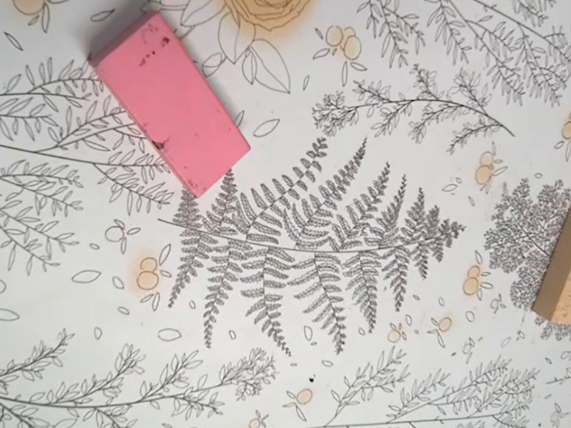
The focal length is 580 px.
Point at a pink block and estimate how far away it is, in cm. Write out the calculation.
Pixel: (148, 69)
Endpoints: (121, 35), (226, 170)
Size in pixels = sqrt((226 - 121)^2 + (170 - 35)^2) = 171 px
Physical size ≈ 6.0 cm
Distance from the camera = focal length * physical size / size in pixels = 580 * 6.0 / 171 = 20.4 cm
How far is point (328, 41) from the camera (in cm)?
24.2
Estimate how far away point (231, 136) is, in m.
0.218
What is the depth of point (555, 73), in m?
0.300
